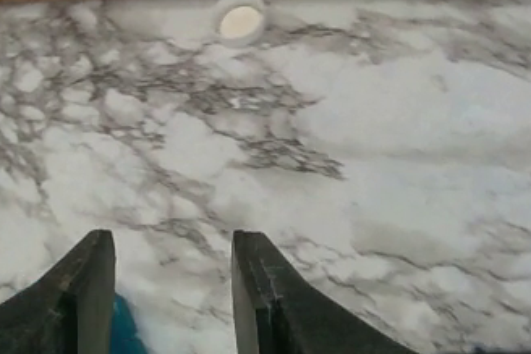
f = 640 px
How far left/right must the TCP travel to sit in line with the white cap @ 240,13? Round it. That's 4 centimetres to the right.
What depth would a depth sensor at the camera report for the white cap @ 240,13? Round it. The white cap @ 240,13 sits about 45 centimetres away.
